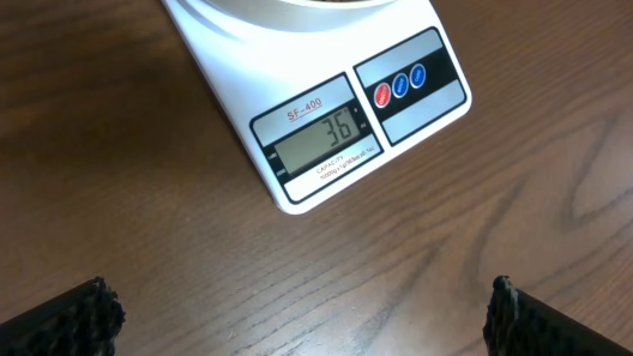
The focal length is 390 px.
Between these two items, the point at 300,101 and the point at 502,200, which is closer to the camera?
the point at 300,101

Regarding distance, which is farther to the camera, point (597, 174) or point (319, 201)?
point (597, 174)

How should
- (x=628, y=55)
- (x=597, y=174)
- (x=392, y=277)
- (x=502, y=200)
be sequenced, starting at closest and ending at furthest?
(x=392, y=277), (x=502, y=200), (x=597, y=174), (x=628, y=55)

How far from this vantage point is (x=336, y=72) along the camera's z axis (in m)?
0.231

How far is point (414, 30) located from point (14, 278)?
10.54 inches

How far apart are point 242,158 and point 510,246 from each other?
0.641 feet

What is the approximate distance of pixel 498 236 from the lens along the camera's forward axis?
27.5cm

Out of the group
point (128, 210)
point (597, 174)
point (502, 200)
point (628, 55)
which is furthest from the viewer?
point (628, 55)

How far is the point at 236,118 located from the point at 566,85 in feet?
0.851

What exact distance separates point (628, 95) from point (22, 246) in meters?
0.440

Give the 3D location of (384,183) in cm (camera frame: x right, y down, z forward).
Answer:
(4.4, 0.4, 25.6)

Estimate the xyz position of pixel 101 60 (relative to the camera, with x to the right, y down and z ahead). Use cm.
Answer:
(-12.3, -6.7, 21.6)

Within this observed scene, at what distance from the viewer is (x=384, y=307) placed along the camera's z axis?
248 millimetres

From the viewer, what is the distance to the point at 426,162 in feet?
0.872

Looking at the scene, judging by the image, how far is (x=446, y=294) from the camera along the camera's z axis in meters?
0.261

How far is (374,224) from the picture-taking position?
0.251m

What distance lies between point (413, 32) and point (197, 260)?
19.3cm

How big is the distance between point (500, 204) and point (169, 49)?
9.56 inches

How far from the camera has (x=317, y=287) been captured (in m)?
0.238

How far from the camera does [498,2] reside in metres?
0.296

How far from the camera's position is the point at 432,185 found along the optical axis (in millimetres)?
265

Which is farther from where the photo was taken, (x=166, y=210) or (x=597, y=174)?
(x=597, y=174)

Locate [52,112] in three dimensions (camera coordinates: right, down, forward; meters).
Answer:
(-0.145, -0.036, 0.207)
